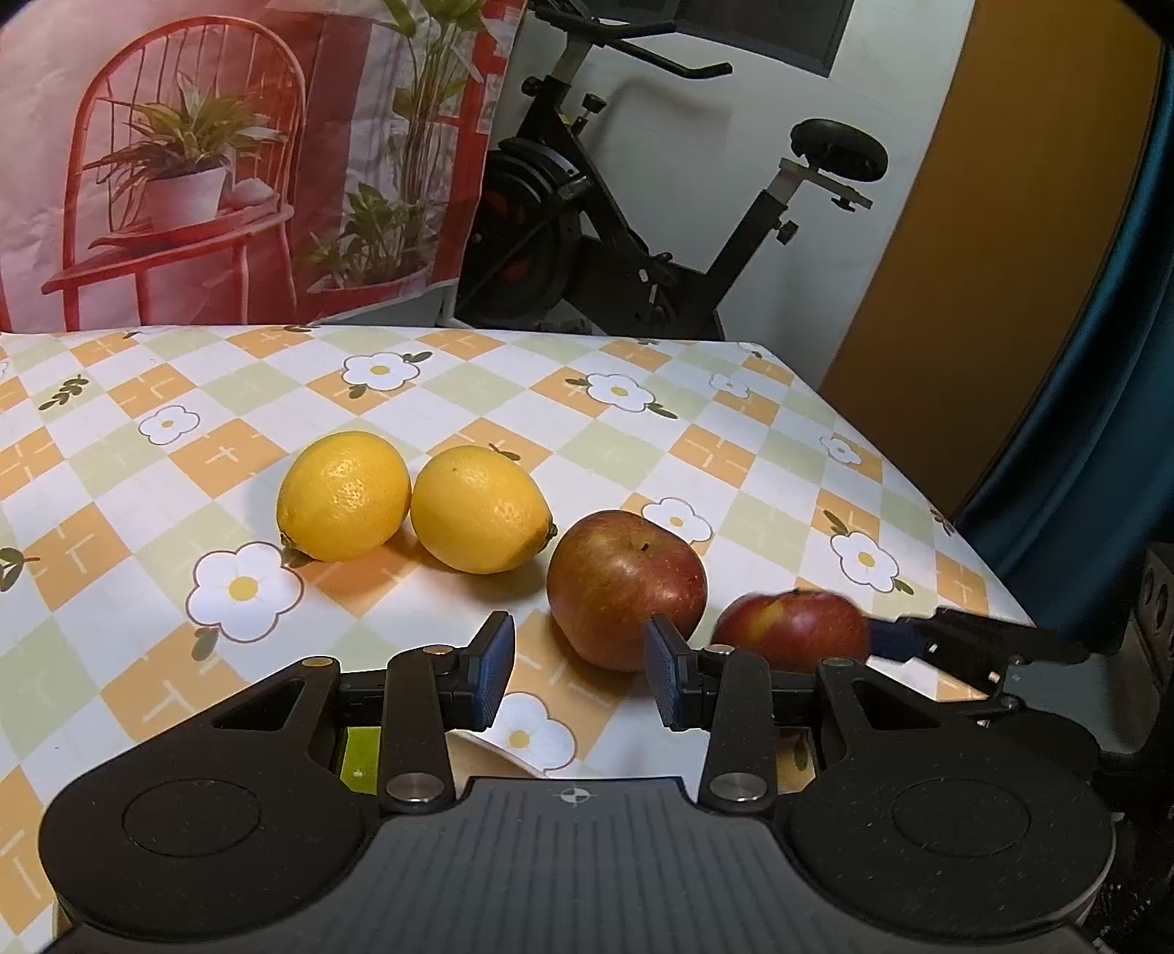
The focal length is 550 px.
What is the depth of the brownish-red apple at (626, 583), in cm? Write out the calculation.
Physical size ≈ 6.1 cm
Edges: (562, 629), (686, 543)
Apparent size = √((686 − 562)² + (629 − 543)²) = 151 px
Depth = focal length × physical size / apparent size = 550 × 6.1 / 151 = 22.2 cm
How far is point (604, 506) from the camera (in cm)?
31.5
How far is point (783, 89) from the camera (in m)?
1.000
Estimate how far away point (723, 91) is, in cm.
107.6
